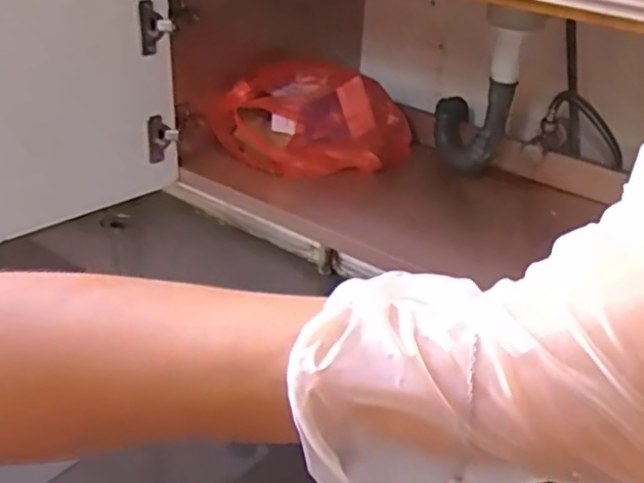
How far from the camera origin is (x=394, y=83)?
1.124 metres

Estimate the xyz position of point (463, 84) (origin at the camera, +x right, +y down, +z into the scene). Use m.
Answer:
(0.238, -0.264, 1.075)

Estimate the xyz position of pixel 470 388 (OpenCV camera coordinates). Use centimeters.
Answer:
(3.5, 3.5, 15.0)

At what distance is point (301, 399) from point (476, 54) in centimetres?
96.6

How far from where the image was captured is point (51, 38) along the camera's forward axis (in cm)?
69.6

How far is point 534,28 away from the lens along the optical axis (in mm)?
757

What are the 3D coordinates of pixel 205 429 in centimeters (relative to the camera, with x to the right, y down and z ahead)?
(-3.4, 5.6, 20.1)

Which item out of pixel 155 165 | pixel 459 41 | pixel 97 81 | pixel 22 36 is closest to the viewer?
pixel 22 36

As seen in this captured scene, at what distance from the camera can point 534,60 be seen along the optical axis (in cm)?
79.8

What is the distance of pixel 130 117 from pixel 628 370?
0.755 m

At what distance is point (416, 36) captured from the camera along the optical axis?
1.051 metres

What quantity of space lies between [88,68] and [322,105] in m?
0.307

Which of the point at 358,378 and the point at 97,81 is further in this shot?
the point at 97,81

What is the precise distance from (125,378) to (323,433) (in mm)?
65

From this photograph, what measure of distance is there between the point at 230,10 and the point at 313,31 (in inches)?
6.94

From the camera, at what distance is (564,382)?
0.454ft

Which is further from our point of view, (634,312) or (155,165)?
(155,165)

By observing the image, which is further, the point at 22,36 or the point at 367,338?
the point at 22,36

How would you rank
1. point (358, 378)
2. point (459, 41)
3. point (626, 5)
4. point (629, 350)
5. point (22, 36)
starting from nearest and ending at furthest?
point (629, 350), point (358, 378), point (626, 5), point (22, 36), point (459, 41)

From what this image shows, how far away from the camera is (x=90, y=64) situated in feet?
2.440

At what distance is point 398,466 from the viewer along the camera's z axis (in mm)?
168

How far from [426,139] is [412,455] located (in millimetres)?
930

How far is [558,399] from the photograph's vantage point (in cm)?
13.9
